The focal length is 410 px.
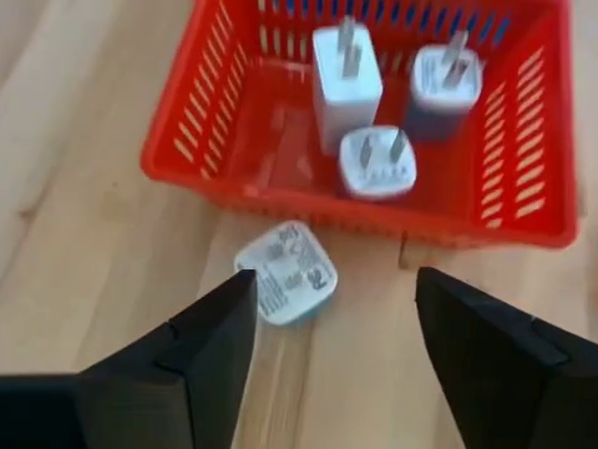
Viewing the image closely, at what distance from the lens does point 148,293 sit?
19.0 centimetres

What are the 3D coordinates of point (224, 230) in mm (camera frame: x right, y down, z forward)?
(-36, 3, 198)

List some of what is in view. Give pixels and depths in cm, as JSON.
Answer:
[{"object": "red tray", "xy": [283, 137], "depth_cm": 20.8}]

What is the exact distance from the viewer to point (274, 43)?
212 millimetres

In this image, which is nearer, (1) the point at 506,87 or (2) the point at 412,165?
(2) the point at 412,165

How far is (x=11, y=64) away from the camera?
228mm

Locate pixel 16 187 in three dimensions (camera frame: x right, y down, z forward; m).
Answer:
(-0.143, -0.019, 0.206)

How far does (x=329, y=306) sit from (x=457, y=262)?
0.213 ft

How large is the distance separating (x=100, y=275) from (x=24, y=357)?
47 mm

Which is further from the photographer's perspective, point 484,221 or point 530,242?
point 484,221

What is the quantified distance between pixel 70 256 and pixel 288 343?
112 millimetres

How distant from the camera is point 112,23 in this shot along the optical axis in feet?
0.78

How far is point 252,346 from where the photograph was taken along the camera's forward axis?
0.323 feet

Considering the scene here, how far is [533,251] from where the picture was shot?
0.19 m

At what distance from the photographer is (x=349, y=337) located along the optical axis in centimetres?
18.2

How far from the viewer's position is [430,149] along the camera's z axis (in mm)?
205

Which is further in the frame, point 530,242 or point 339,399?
point 339,399

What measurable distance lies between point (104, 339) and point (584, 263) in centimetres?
22.8
